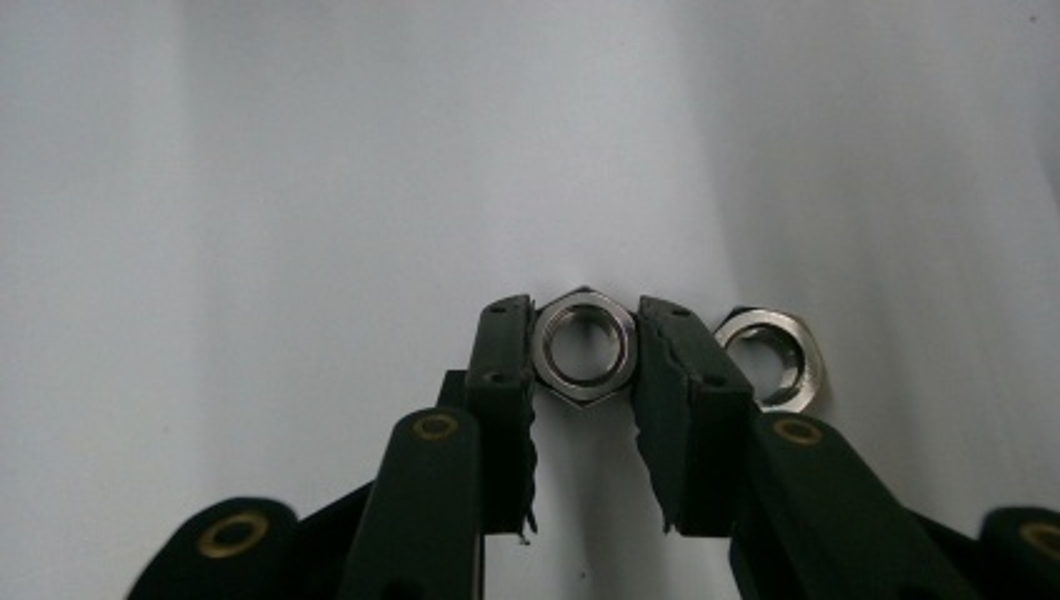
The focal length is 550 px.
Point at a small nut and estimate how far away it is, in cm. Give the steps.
Pixel: (583, 306)
Opposite edges: (545, 306), (623, 384)
Size in pixels = sqrt((623 - 545)**2 + (384 - 306)**2) = 110 px
Physical size ~ 1.8 cm
Depth = focal length * physical size / size in pixels = 550 * 1.8 / 110 = 9.0 cm
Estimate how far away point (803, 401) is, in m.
0.098
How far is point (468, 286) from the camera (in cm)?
12.2
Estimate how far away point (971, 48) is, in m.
0.118
